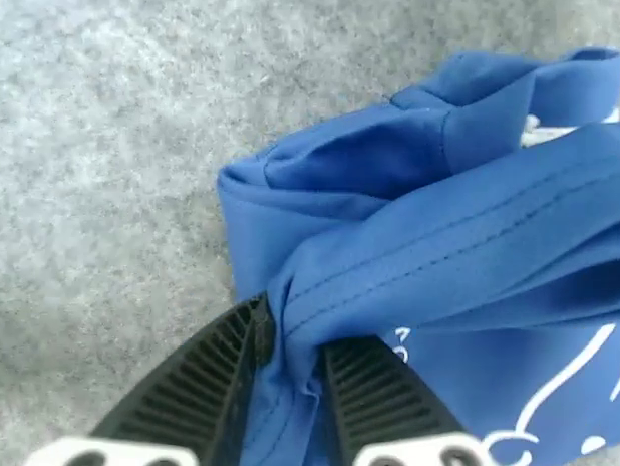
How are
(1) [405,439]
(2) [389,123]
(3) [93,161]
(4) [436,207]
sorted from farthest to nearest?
(3) [93,161], (2) [389,123], (4) [436,207], (1) [405,439]

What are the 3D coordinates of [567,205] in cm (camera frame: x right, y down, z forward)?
(5.3, -0.6, 9.2)

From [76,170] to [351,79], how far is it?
0.313 feet

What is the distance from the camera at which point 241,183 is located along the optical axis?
0.453 feet

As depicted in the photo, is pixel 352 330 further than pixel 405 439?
Yes

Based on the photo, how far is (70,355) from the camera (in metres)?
0.171

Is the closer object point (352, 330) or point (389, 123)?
point (352, 330)

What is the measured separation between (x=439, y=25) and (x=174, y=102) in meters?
0.089

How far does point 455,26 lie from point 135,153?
11.3 centimetres

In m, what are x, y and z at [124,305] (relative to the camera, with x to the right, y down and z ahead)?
(-0.067, 0.026, 0.167)

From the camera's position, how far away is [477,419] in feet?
0.497

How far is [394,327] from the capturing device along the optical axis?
0.355ft

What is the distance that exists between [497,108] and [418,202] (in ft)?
0.115

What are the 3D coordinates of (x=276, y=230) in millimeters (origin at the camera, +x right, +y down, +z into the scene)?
(-10, -1, 138)

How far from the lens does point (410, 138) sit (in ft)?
0.431

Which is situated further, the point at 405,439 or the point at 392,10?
the point at 392,10

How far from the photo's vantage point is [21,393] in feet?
0.573

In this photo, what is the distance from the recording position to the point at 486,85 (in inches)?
5.11

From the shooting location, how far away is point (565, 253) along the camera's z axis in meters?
0.095

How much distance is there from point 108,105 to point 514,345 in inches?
5.95

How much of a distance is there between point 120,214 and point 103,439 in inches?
3.71

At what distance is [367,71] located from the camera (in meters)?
0.148

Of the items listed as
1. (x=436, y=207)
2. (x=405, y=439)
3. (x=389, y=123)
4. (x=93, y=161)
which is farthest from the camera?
(x=93, y=161)
